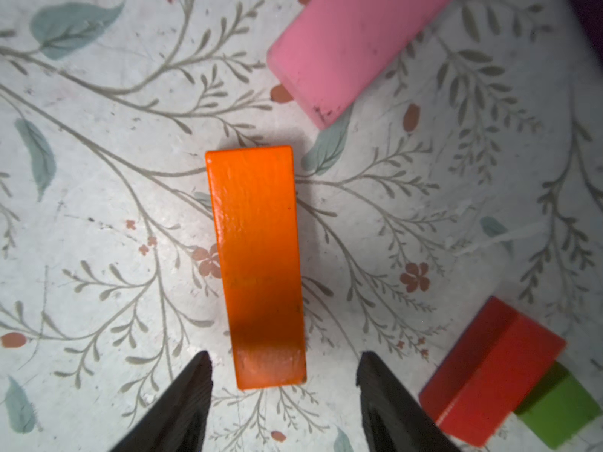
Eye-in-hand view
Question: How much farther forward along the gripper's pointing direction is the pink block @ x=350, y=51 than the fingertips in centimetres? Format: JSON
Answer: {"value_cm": 2.8}

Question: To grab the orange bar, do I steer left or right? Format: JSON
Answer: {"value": "left"}

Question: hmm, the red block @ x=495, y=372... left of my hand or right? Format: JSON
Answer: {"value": "right"}

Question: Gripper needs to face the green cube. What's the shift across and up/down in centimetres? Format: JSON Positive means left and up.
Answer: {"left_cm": -12.1, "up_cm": -3.2}

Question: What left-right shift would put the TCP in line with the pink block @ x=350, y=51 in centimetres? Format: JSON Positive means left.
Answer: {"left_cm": -1.8}

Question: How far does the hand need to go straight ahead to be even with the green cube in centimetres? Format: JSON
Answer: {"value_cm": 0.5}

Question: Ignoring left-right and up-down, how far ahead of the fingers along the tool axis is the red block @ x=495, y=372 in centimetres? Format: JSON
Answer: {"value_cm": 0.8}

